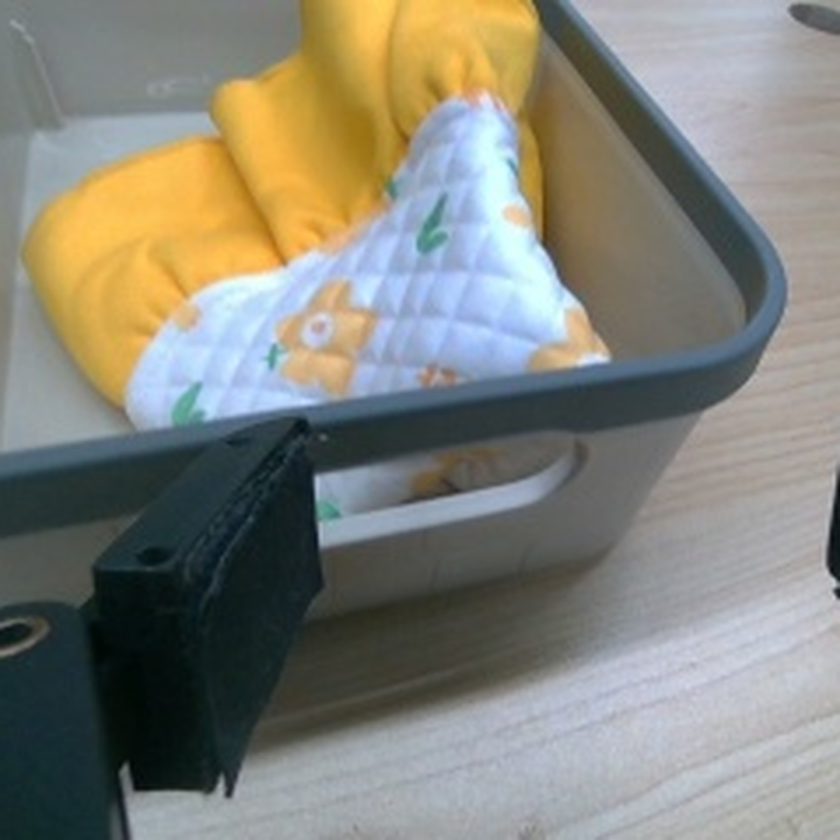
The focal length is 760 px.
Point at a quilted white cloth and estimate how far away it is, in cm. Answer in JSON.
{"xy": [428, 306], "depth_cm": 17.0}
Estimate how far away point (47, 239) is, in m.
0.225
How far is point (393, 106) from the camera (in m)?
0.198
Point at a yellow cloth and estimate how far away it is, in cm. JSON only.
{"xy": [204, 211], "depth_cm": 23.4}
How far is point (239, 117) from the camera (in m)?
0.234
